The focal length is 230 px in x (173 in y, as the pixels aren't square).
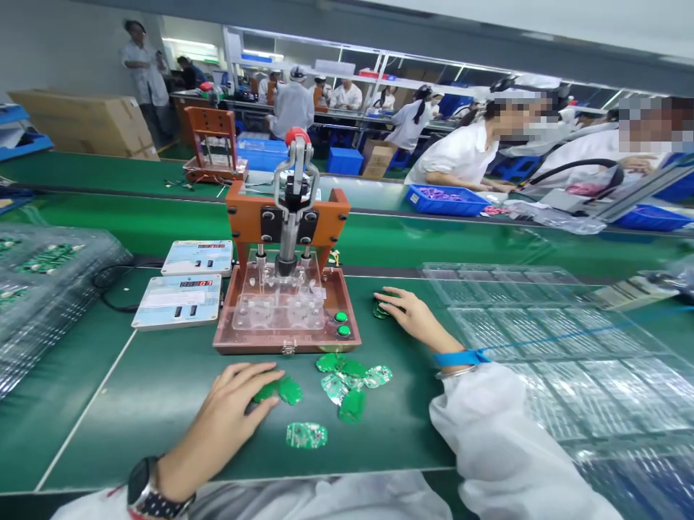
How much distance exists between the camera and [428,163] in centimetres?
115.9

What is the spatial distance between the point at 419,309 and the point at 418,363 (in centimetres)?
12.1

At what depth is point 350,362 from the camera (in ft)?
1.14

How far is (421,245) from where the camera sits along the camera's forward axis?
1.79m

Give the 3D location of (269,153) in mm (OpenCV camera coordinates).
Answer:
(-629, -1141, 1714)

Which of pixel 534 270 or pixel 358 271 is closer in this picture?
pixel 358 271

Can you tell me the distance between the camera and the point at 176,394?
25.5 cm

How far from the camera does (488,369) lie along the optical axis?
32.8 centimetres

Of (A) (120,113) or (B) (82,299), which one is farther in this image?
(A) (120,113)

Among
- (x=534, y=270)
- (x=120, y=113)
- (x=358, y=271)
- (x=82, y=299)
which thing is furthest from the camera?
(x=120, y=113)

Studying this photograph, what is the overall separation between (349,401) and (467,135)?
136.5cm

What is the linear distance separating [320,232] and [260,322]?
0.18 meters

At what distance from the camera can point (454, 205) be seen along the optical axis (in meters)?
0.87

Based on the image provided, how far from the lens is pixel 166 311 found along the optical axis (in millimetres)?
307

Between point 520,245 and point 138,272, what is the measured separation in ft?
5.25

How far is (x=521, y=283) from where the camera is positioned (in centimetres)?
63.8

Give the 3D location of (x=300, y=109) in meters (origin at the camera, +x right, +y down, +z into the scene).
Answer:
(-0.548, -2.317, 2.514)

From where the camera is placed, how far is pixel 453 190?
39.18 inches

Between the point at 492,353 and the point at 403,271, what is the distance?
0.813 feet

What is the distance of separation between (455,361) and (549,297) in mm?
426

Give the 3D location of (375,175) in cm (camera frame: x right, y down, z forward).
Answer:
(37.9, -162.7, 337.9)

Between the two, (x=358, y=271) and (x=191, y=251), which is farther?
(x=358, y=271)

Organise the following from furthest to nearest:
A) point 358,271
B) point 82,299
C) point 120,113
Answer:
point 120,113 > point 358,271 > point 82,299
